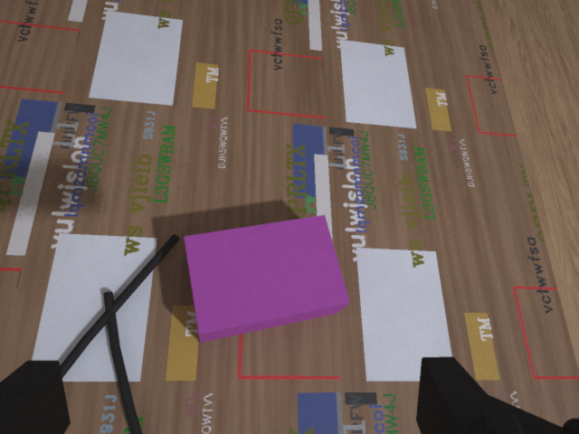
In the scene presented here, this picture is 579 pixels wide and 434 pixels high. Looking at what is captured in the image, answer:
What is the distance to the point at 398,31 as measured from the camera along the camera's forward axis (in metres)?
0.332

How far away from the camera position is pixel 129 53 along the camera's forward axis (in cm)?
28.2

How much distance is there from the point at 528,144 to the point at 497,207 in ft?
3.505

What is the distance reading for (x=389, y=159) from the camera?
283mm

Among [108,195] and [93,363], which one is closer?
[93,363]

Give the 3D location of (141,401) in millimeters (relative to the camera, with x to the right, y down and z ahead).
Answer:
(-68, 85, 203)

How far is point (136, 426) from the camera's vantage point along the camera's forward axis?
0.195 metres

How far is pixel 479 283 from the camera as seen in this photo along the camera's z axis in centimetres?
25.8

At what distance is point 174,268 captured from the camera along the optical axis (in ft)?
0.758

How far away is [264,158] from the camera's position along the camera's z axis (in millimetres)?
267

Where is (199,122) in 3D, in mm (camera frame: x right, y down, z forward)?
(-55, -58, 270)

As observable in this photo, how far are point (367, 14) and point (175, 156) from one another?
0.189 metres

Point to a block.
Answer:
[263, 277]

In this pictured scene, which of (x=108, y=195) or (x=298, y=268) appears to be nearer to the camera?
(x=298, y=268)

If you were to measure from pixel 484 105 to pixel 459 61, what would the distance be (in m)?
0.041

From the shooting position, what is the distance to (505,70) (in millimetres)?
1300

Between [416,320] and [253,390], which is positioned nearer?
[253,390]

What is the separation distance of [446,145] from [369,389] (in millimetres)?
166
